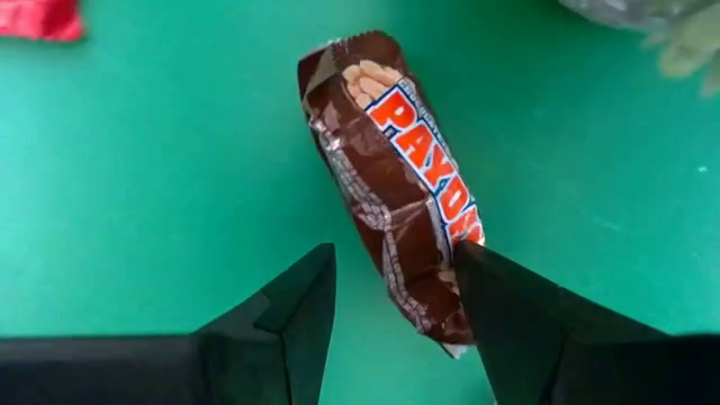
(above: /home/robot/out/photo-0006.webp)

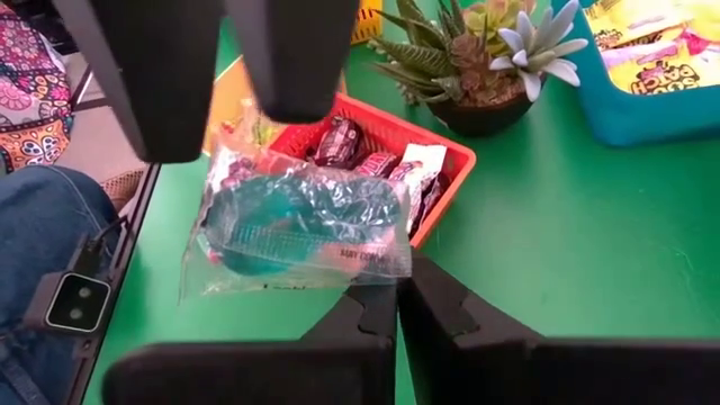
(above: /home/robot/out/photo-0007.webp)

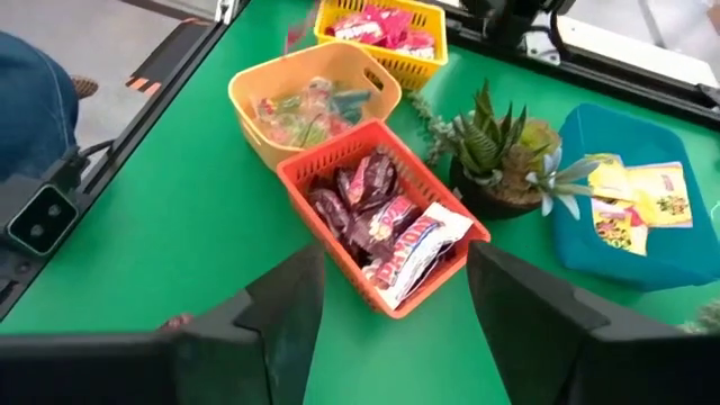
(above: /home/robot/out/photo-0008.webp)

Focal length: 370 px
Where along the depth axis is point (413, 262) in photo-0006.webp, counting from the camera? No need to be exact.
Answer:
10 cm
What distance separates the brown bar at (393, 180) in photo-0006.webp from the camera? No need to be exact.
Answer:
9 cm
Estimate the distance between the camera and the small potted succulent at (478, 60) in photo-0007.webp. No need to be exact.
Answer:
24 cm
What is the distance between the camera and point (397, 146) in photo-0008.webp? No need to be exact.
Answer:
33 cm
